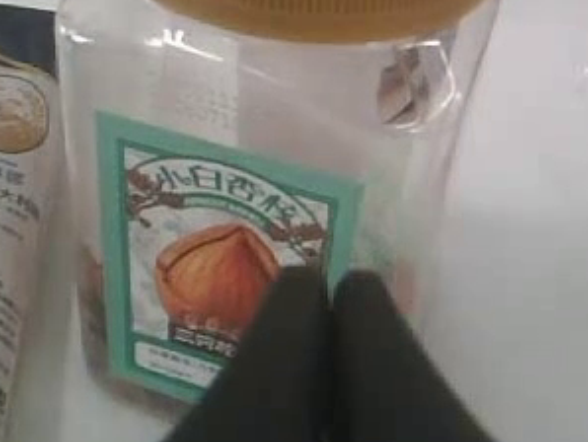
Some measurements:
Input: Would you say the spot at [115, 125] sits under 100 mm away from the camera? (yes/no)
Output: no
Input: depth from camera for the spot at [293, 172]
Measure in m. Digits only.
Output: 0.20
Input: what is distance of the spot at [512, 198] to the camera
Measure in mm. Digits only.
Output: 373
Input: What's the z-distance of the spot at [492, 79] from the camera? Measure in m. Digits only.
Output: 0.43
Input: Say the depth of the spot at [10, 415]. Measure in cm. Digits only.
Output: 29
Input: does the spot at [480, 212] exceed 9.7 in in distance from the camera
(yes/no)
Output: yes
